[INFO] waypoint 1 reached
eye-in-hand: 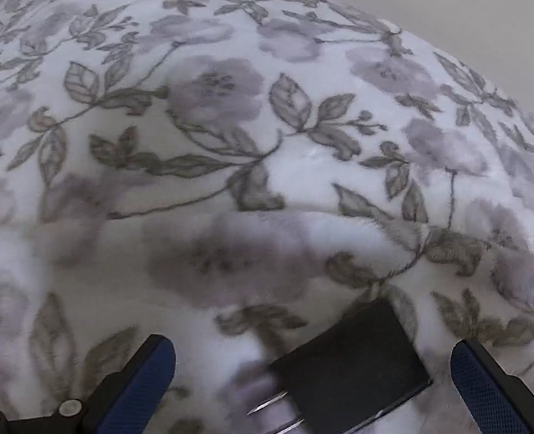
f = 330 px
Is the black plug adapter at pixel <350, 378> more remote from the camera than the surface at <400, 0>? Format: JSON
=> {"estimate": false}
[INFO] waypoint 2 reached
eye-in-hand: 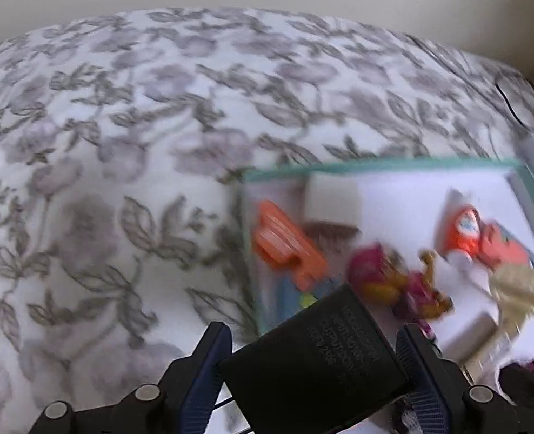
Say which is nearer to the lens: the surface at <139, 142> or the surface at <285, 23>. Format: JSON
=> {"estimate": "surface at <139, 142>"}
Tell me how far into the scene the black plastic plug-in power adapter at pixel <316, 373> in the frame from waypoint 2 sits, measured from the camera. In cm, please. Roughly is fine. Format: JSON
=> {"estimate_cm": 9}
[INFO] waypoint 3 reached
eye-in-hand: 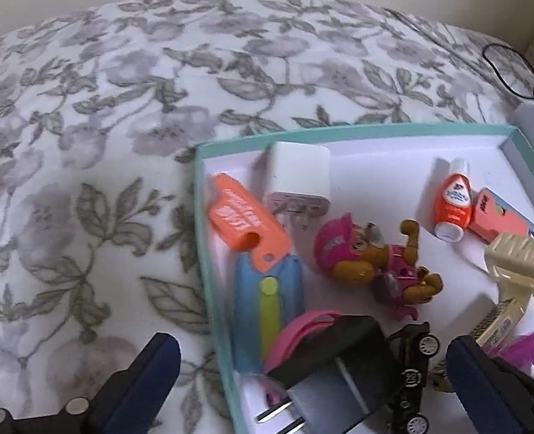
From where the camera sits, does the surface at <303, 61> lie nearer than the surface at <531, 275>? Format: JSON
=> {"estimate": false}
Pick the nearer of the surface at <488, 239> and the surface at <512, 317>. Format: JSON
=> {"estimate": "surface at <512, 317>"}
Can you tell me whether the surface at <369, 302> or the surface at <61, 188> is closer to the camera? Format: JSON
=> {"estimate": "surface at <369, 302>"}
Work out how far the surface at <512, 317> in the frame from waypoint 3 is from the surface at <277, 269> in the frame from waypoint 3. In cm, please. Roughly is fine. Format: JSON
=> {"estimate_cm": 16}
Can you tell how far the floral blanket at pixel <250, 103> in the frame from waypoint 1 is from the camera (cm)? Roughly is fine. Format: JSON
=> {"estimate_cm": 19}
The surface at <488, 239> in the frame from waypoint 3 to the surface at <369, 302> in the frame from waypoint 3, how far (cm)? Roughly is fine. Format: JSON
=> {"estimate_cm": 11}
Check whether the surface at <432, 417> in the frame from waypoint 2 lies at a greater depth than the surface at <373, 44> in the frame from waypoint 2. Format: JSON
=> {"estimate": false}
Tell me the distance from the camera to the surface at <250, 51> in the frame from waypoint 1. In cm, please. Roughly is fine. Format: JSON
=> {"estimate_cm": 22}
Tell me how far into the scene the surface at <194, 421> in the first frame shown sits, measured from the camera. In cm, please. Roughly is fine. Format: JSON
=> {"estimate_cm": 11}
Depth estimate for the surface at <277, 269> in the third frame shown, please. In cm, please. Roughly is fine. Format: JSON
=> {"estimate_cm": 18}
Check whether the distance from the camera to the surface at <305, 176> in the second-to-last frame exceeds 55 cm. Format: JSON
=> {"estimate": false}
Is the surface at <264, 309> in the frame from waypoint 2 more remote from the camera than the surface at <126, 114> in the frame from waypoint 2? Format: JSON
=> {"estimate": false}
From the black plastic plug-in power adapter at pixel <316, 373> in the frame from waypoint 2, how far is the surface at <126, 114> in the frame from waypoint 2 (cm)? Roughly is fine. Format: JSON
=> {"estimate_cm": 30}
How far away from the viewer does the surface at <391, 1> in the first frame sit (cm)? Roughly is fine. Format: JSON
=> {"estimate_cm": 26}
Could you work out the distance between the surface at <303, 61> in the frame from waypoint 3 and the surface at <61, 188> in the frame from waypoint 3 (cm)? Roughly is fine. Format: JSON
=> {"estimate_cm": 25}
